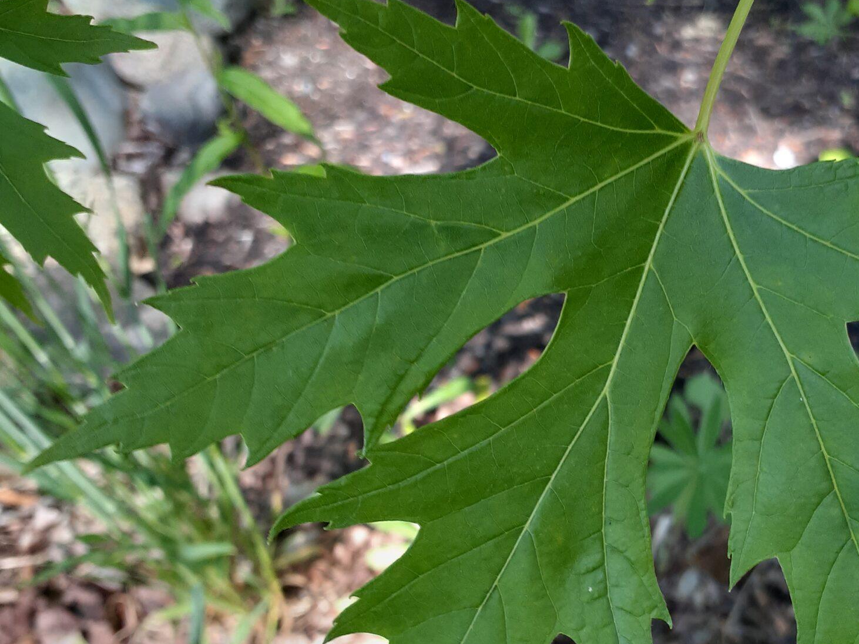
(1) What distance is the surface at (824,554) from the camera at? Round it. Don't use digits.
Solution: twenty inches
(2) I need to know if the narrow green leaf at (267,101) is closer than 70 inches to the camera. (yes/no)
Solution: yes
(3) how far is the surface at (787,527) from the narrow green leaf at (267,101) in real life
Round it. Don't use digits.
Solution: twenty-two inches
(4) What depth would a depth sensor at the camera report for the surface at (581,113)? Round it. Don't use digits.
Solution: twenty inches
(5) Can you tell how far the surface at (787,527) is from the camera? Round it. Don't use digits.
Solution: twenty inches
